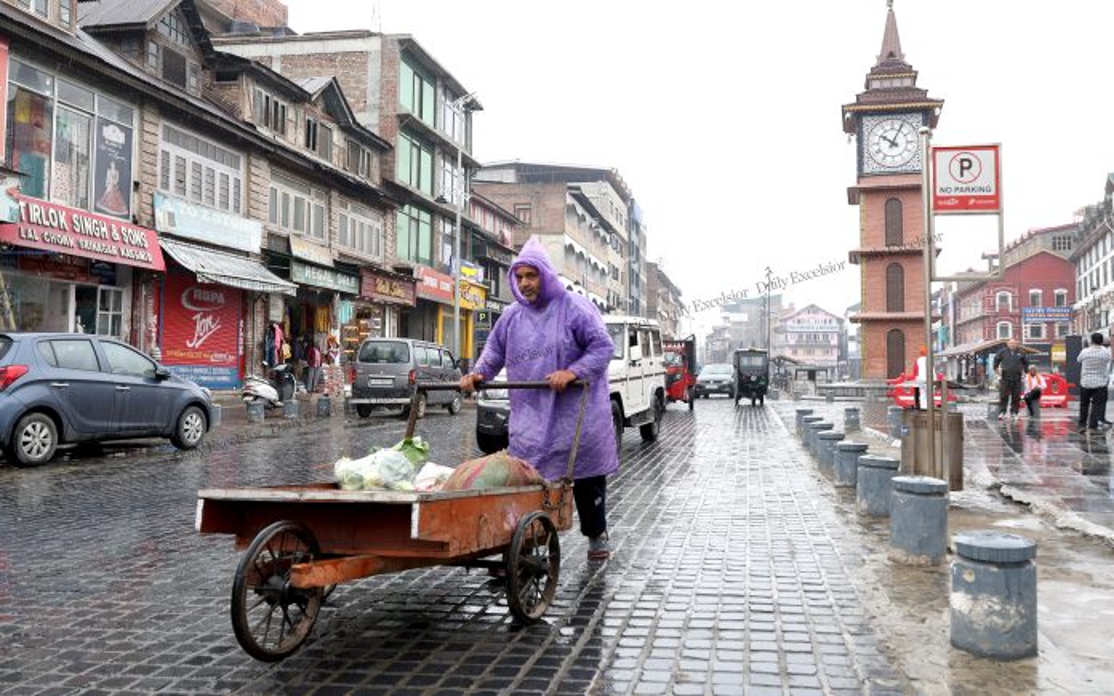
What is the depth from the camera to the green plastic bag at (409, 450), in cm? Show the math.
Edges: (397, 442), (423, 466)
Physical size across the line of sight: about 18.7 cm
Apparent size = sqrt((423 - 397)^2 + (466 - 442)^2) = 35 px
Focal length: about 890 px
Distance = focal length * physical size / apparent size = 890 * 18.7 / 35 = 475.5 cm
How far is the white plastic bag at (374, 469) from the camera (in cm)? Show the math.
Edges: (333, 469), (415, 469)
Physical size across the line of sight: about 39.3 cm
Apparent size = 415 - 333 = 82 px
Distance = focal length * physical size / apparent size = 890 * 39.3 / 82 = 426.5 cm
